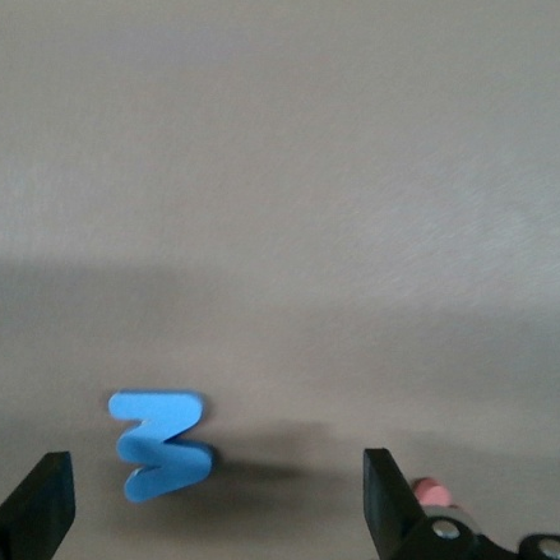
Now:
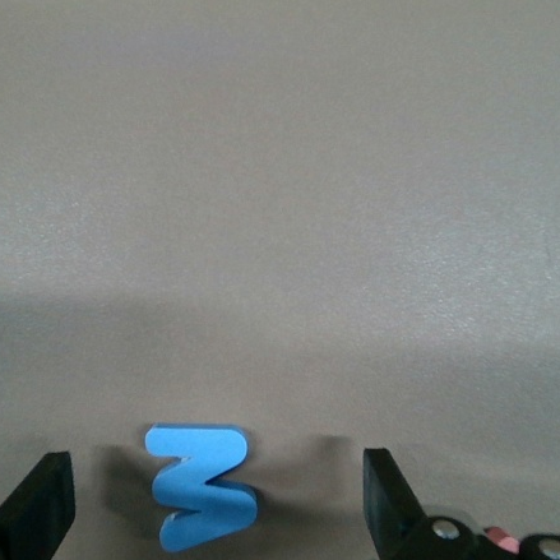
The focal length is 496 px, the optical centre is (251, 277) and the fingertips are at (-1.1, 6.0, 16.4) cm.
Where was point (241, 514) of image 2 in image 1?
[197, 470]
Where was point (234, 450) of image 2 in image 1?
[189, 414]
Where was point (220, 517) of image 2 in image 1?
[177, 472]
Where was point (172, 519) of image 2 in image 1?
[136, 474]
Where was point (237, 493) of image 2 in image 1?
[194, 450]
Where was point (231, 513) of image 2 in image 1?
[188, 469]
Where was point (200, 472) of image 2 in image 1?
[159, 433]
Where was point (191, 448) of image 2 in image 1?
[151, 412]
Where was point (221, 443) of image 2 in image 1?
[177, 407]
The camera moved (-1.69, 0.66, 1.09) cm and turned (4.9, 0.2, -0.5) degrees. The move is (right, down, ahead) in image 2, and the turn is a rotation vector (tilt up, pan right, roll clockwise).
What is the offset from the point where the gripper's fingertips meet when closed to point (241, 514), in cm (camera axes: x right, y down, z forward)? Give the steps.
Same point in image 1: (197, 470)
Lens distortion: small
Without the rotation = (197, 470) rotated by (-4.9, -0.2, 0.5) degrees = (191, 520)
Disparity in x = 191 − 241 = -50 px
Pixels from centre = 191 − 251 = -60 px
Depth = (focal length × move right − pixels from centre × move ahead) ÷ disparity = (496 × (-1.69) − (-60) × 1.09) ÷ (-50) = (-838.24 − (-65.4)) ÷ (-50) = -772.84 ÷ (-50) = 15.5 cm
Right of the camera = (x − centre x) × depth ÷ focal length = (241 − 251) × 15.5 ÷ 496 = -0.3 cm
Down from the camera = (y − centre y) × depth ÷ focal length = (514 − 277) × 15.5 ÷ 496 = 7.4 cm
From the fingertips = (right, down, depth) − fingertips = (-0.3, 7.4, 15.5) − (-1.1, 6.0, 16.4) = (0.8, 1.4, -0.9) cm
Between the fingers? maybe
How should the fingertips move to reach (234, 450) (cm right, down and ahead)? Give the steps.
Same point in image 1: (189, 414)
Lens distortion: small
Without the rotation = (189, 414) rotated by (-4.9, -0.2, 0.5) degrees = (184, 460)
Disparity in x = 184 − 234 = -50 px
Pixels from centre = 184 − 251 = -67 px
Depth = (focal length × move right − pixels from centre × move ahead) ÷ disparity = (496 × (-1.69) − (-67) × 1.09) ÷ (-50) = (-838.24 − (-73.03)) ÷ (-50) = -765.21 ÷ (-50) = 15.3 cm
Right of the camera = (x − centre x) × depth ÷ focal length = (234 − 251) × 15.3 ÷ 496 = -0.5 cm
Down from the camera = (y − centre y) × depth ÷ focal length = (450 − 277) × 15.3 ÷ 496 = 5.3 cm
From the fingertips = (right, down, depth) − fingertips = (-0.5, 5.3, 15.3) − (-1.1, 6.0, 16.4) = (0.6, -0.7, -1.1) cm
Between the fingers? yes
